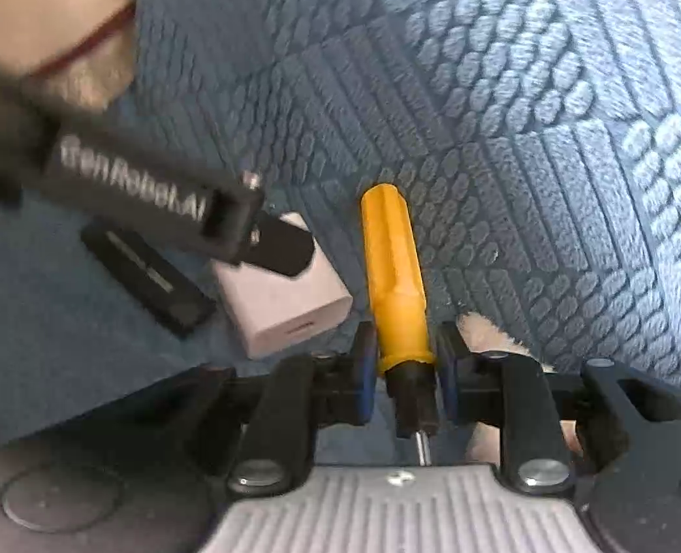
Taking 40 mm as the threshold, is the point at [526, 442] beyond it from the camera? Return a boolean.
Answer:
true
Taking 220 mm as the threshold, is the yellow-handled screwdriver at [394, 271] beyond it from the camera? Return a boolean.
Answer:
false
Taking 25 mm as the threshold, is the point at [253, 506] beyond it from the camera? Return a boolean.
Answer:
true
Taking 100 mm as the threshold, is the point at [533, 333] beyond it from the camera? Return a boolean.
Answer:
true
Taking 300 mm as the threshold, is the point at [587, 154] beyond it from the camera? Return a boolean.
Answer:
false
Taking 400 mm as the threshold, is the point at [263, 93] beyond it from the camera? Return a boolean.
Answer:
false
